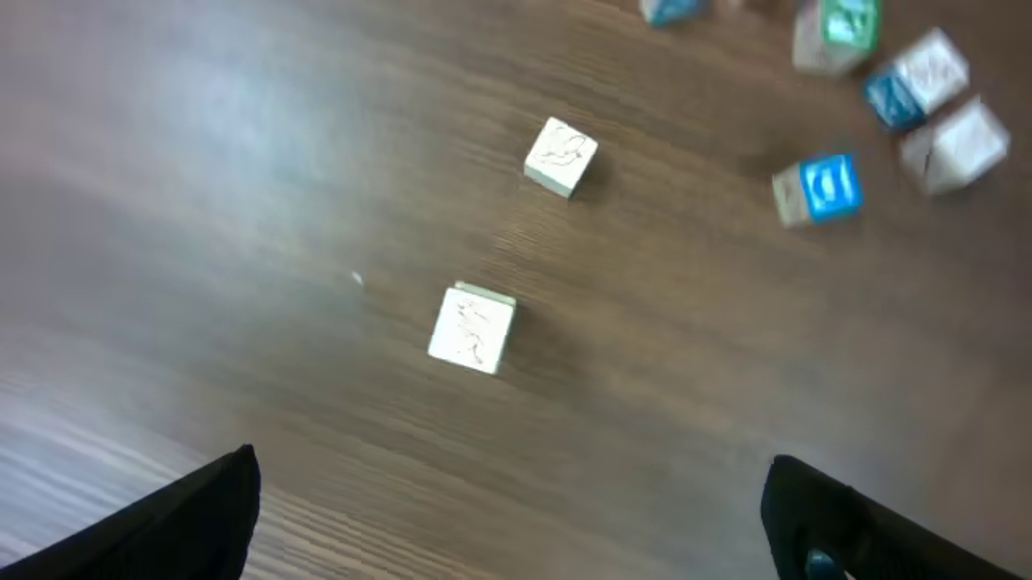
Q: Hey, in this wrist-cam shot, is the tower down or up from the single pale cube located at (561, 157)?
A: down
Q: Is the single pale cube located at (561, 157) skinnier than 70mm?
A: yep
